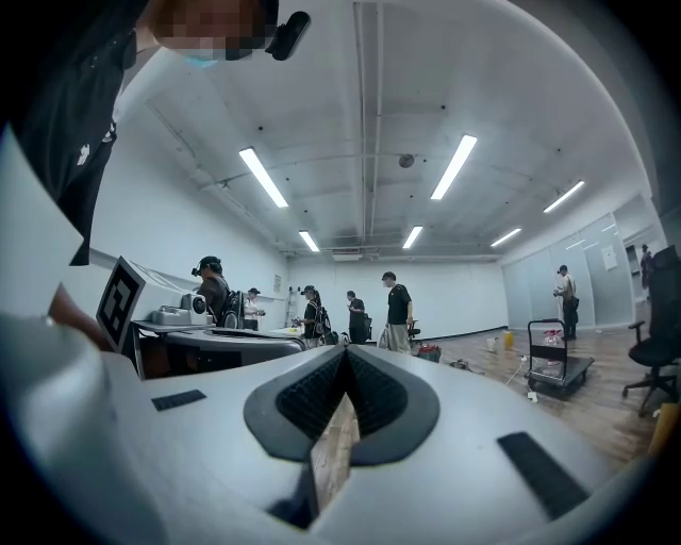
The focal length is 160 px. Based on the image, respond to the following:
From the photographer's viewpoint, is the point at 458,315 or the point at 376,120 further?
the point at 458,315

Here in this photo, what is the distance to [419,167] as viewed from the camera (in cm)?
214.2

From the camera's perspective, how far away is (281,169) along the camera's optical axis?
2.220 meters

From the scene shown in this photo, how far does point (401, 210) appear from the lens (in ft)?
10.262

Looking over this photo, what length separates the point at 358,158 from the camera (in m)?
2.043

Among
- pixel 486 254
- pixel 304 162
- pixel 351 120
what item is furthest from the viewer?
pixel 486 254

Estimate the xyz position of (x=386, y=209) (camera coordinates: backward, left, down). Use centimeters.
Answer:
(-313.3, -89.3, -124.0)

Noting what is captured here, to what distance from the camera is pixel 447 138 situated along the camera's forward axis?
161.1 cm

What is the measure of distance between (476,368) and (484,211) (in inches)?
128.31

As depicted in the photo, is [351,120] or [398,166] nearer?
[351,120]

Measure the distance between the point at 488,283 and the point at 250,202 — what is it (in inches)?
286.79

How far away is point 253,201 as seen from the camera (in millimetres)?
2915

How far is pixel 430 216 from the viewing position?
125.83 inches

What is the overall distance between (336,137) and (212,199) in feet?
8.444

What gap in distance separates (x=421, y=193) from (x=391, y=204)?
63.8 centimetres

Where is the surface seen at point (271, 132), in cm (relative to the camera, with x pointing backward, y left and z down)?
(-161.5, 93.6, -178.9)

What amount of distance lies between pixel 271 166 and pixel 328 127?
1.088 m

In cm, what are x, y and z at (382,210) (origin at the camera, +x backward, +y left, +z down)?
(-319.1, -81.6, -123.5)

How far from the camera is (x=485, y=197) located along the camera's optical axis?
2364mm

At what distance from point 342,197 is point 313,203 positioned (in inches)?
23.73

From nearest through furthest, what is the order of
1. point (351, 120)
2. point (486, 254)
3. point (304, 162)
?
point (351, 120) → point (304, 162) → point (486, 254)

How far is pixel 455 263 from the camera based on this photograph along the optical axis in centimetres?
473.9

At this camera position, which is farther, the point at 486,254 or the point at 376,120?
the point at 486,254
